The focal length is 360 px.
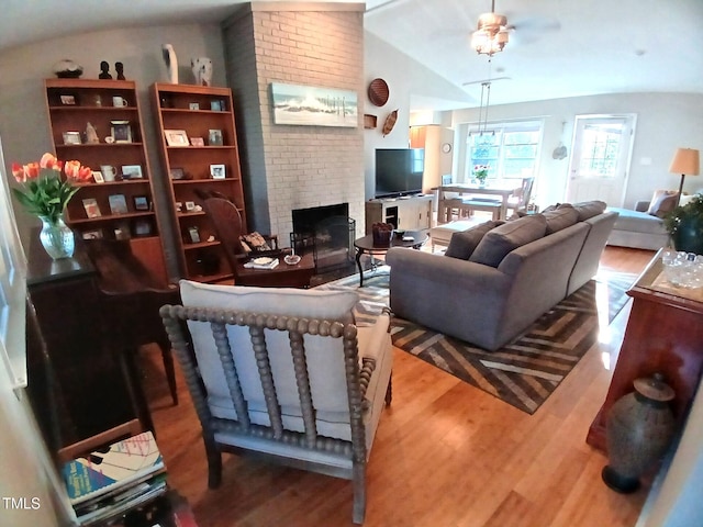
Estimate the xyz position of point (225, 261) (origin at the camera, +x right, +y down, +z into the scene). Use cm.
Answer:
(-148, -2, 420)

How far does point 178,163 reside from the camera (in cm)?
389

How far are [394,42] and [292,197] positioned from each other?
3164 mm

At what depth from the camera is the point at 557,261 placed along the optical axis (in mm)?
2750

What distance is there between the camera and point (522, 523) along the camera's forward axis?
1392 millimetres

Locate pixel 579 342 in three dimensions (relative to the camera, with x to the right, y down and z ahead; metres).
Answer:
(1.72, 0.59, 2.69)

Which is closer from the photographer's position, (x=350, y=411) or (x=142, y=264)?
(x=350, y=411)

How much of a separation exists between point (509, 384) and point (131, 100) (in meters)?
3.99

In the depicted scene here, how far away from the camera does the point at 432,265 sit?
261 centimetres

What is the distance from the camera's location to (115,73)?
342 cm

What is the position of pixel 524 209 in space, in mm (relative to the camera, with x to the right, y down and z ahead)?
(2905, -913, 5988)

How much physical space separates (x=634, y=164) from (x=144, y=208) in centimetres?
775

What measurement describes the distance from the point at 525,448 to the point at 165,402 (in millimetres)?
1993

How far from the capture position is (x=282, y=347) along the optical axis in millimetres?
1220

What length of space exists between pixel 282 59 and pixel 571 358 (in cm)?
386

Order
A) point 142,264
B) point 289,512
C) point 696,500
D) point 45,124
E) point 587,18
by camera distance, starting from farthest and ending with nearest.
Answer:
point 587,18, point 45,124, point 142,264, point 289,512, point 696,500

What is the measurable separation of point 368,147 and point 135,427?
16.6 ft

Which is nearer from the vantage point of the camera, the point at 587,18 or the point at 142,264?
the point at 142,264

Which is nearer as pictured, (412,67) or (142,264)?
(142,264)

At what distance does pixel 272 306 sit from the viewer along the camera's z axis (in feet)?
3.92

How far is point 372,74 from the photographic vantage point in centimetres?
536

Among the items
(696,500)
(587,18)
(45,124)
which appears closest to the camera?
(696,500)

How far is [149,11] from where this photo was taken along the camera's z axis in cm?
314
